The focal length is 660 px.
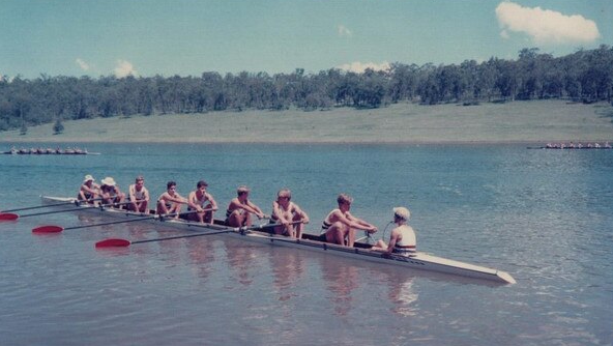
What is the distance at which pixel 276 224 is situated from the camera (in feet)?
57.8

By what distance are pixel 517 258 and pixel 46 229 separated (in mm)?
14167

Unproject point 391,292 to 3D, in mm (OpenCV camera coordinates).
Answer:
(1686, 2361, 12952)

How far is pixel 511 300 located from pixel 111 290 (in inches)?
310

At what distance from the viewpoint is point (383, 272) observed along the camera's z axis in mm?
14515

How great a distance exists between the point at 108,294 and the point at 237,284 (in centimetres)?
263

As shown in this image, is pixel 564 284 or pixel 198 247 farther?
pixel 198 247

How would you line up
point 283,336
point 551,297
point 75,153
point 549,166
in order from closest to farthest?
point 283,336 → point 551,297 → point 549,166 → point 75,153

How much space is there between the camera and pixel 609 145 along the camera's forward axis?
68.7 meters

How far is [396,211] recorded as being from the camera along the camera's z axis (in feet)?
46.3

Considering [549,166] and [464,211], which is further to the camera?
[549,166]

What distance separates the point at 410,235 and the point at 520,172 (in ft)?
110

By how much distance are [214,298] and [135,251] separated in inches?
226

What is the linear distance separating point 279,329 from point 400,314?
7.36ft

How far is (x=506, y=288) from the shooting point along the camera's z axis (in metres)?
13.2

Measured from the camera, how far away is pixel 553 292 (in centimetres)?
1311

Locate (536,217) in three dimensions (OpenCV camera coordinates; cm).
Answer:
(865, 165, 2470)

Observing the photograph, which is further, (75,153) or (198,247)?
(75,153)

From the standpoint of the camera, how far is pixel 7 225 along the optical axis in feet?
75.5

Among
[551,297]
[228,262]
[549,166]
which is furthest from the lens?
[549,166]

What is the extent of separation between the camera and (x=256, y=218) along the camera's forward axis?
24762mm

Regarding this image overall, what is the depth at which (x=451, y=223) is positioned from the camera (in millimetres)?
23067

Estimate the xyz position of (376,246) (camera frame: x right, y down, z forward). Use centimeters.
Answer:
(162, 169, 1517)
